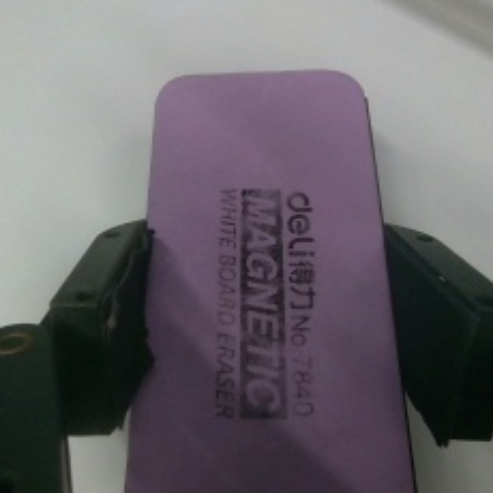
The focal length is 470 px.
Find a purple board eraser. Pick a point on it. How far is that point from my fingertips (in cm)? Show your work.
Where the fingertips would meet: pixel (252, 262), depth ≈ 11.2 cm
Purple board eraser: pixel (269, 412), depth ≈ 7.8 cm
Ahead = object depth - fingertip depth = 7.8 - 11.2 = -3.4 cm
Right of the fingertips ≈ 0.0 cm
Down from the fingertips ≈ 2.3 cm
Distance = √(ahead² + right² + down²) = √((-3.4)² + 0.0² + 2.3²) = 4.1 cm
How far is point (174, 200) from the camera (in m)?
0.092
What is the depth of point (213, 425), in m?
0.078
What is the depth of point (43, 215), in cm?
13.6
